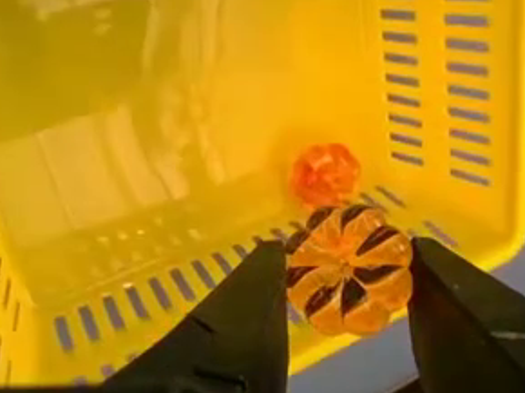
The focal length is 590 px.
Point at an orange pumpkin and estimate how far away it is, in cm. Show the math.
Position in the image: (350, 254)
Edges: (349, 205), (349, 332)
Span in pixels = 332 - 205 = 127 px
True span ≈ 2.4 cm
Distance = focal length × true span / span in pixels = 590 × 2.4 / 127 = 11.1 cm
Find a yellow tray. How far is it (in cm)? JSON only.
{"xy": [71, 62], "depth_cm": 15.3}
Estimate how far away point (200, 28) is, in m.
0.166
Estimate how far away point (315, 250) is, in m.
0.111
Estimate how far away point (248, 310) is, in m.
0.077
